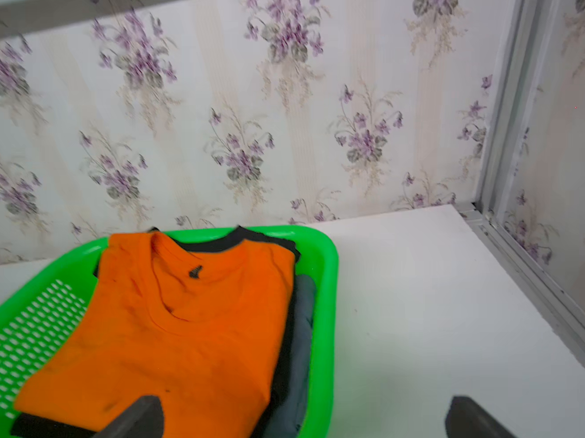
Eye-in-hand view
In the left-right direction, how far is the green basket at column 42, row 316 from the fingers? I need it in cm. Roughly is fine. Left: 30 cm.
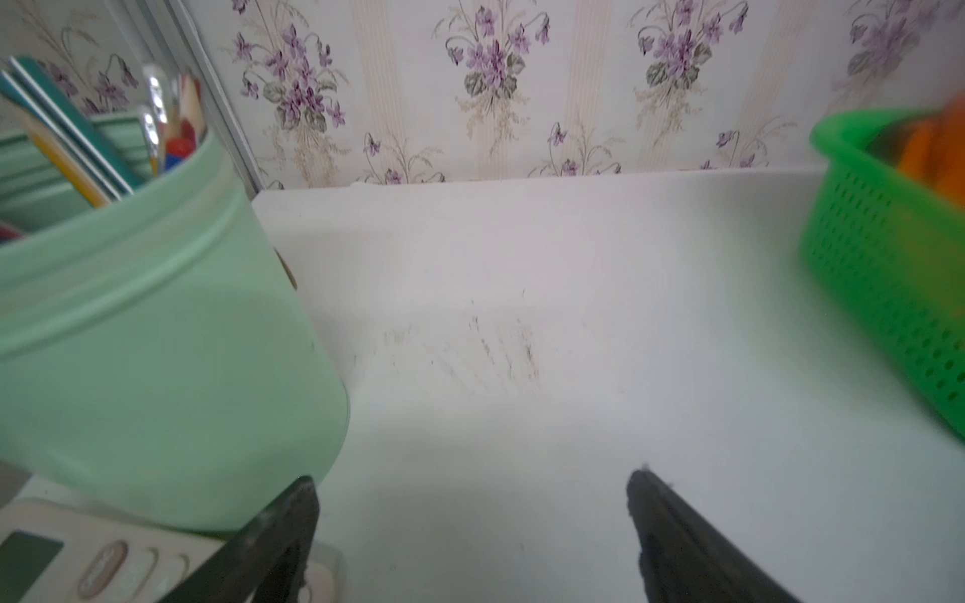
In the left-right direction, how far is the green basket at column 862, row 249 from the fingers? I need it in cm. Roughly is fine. Right: 26 cm.
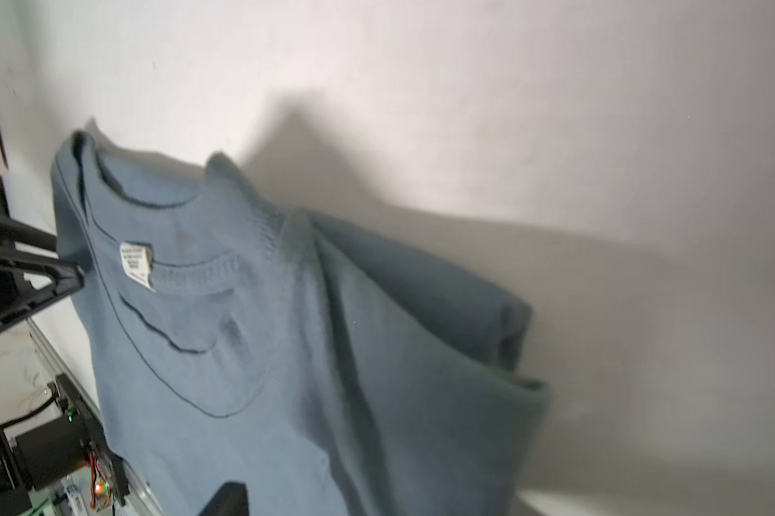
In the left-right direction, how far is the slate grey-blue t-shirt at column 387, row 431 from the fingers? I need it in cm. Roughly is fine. Right: 1 cm.
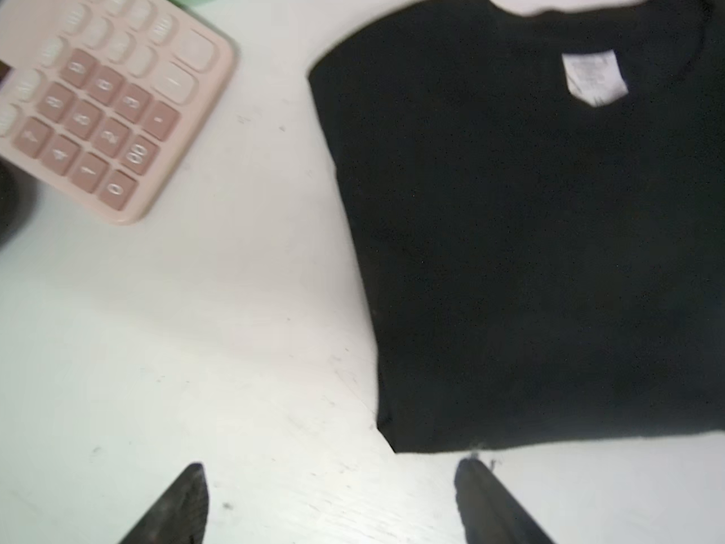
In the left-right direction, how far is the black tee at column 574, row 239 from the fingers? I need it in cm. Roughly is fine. Right: 13 cm.
